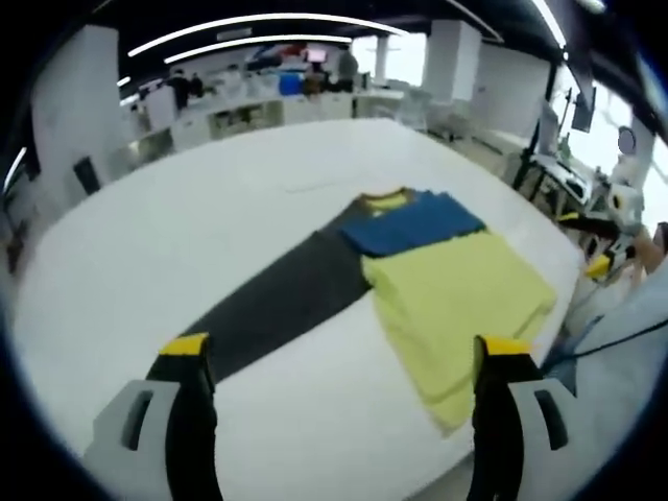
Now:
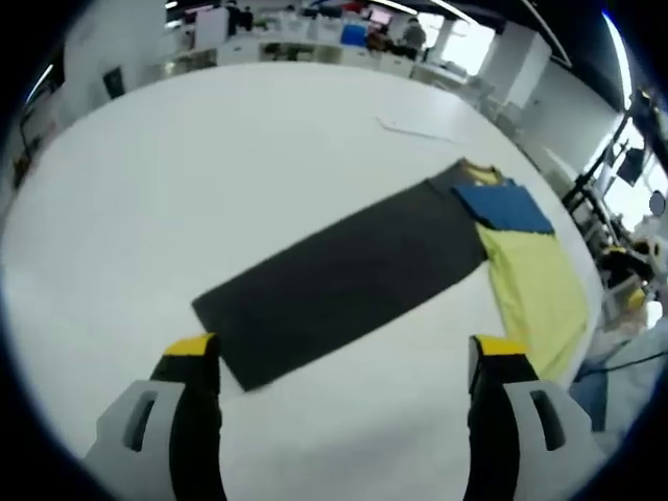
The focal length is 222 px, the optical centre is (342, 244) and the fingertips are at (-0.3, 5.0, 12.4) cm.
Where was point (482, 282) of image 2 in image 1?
[363, 311]
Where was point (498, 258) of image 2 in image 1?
[382, 284]
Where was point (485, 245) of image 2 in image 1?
[367, 276]
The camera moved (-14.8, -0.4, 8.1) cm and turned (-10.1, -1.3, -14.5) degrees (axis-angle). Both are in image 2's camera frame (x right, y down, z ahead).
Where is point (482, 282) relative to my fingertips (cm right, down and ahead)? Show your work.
In image 1: (363, 311)
Lens distortion: too large to triangulate
Depth ≈ 22.5 cm
Right of the camera ≈ 16.8 cm
Down from the camera ≈ 4.5 cm
From the fingertips = (right, down, depth) − fingertips = (16.8, 4.5, 22.5) − (-0.3, 5.0, 12.4) = (17.1, -0.5, 10.1) cm
Between the fingers? no
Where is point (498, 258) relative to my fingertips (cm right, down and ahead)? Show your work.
In image 1: (382, 284)
Lens distortion: too large to triangulate
Depth ≈ 23.9 cm
Right of the camera ≈ 20.5 cm
Down from the camera ≈ 1.8 cm
From the fingertips = (right, down, depth) − fingertips = (20.5, 1.8, 23.9) − (-0.3, 5.0, 12.4) = (20.8, -3.2, 11.5) cm
Between the fingers? no
